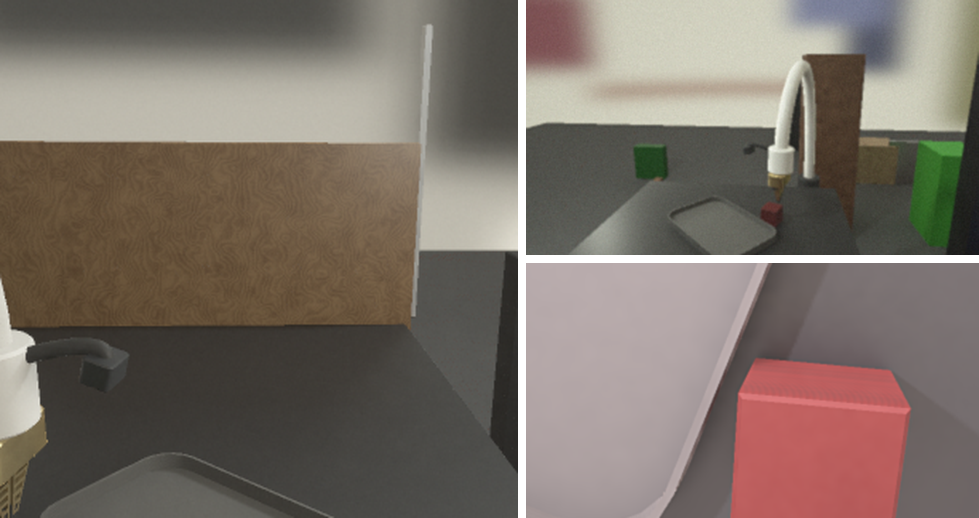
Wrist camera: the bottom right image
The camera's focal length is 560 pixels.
Q: How much more depth does pixel (961, 319) have than the block at (817, 458)?
(1) 55 millimeters
(2) 34 millimeters
A: (2) 34 millimeters
Q: Report the depth value at pixel (806, 497).
(1) 355 millimeters
(2) 174 millimeters
A: (2) 174 millimeters
Q: Find the distance between the block at (817, 458) and pixel (751, 341).
(1) 118 millimeters
(2) 63 millimeters
(3) 406 millimeters
(4) 219 millimeters
A: (2) 63 millimeters
Q: At what distance from the camera does pixel (751, 341) appear?
(1) 63 millimeters
(2) 215 millimeters
(3) 116 millimeters
A: (2) 215 millimeters
Q: In three-dimensional space, how far apart are pixel (646, 272) and pixel (631, 418)?
(1) 109 millimeters
(2) 57 millimeters
A: (2) 57 millimeters
Q: Find the depth of pixel (646, 272).
(1) 53 millimeters
(2) 416 millimeters
(3) 210 millimeters
(4) 106 millimeters
A: (3) 210 millimeters
Q: From where this photo was taken, how far away is pixel (631, 418)?
(1) 105 millimeters
(2) 48 millimeters
(3) 226 millimeters
A: (3) 226 millimeters
Q: Estimate how far from the lens pixel (529, 298) is.
(1) 50 millimeters
(2) 217 millimeters
(3) 104 millimeters
A: (2) 217 millimeters
